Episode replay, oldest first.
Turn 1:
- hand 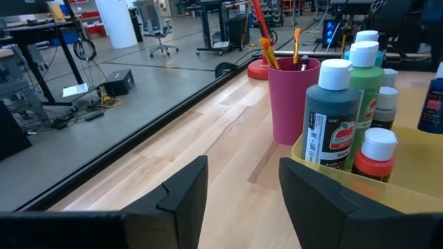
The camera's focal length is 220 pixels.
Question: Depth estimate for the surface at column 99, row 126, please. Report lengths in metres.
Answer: Approx. 2.11m.

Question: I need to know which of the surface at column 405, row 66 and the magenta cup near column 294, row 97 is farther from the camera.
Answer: The surface at column 405, row 66.

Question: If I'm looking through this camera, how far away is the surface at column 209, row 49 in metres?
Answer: Approx. 3.49m.

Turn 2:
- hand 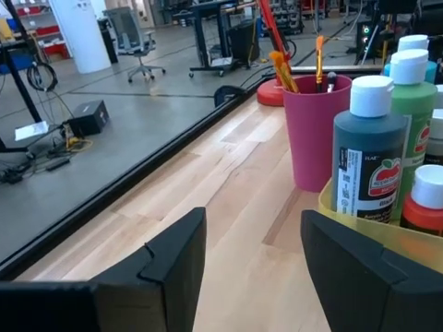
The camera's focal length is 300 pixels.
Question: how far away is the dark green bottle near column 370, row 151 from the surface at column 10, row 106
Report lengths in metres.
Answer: Approx. 4.45m.

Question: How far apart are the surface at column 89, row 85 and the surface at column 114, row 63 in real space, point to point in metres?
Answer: Approx. 1.06m.

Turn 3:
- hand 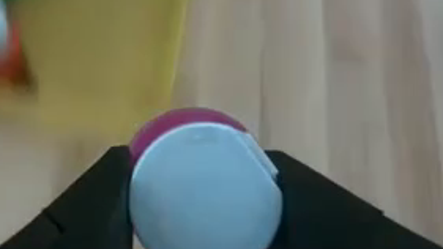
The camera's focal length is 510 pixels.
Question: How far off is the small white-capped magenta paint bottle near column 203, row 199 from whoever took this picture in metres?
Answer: Approx. 0.09m.

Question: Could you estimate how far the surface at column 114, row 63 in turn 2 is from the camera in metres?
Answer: Approx. 5.01m.

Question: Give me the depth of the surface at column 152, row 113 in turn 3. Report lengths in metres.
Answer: Approx. 0.33m.

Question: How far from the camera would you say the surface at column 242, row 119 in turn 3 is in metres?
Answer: Approx. 0.34m.

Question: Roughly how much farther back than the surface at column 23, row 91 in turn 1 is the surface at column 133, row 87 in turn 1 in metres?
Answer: Approx. 0.75m.

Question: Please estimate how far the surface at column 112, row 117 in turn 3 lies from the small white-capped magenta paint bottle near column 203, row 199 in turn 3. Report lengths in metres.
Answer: Approx. 0.24m.

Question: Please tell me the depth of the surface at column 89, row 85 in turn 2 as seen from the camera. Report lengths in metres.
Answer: Approx. 4.14m.

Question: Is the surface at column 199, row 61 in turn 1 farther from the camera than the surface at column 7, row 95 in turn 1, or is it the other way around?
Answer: The surface at column 199, row 61 in turn 1.

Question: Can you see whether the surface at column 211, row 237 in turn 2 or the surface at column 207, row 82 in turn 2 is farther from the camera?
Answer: The surface at column 207, row 82 in turn 2.

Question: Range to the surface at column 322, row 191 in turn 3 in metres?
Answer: Approx. 0.09m.

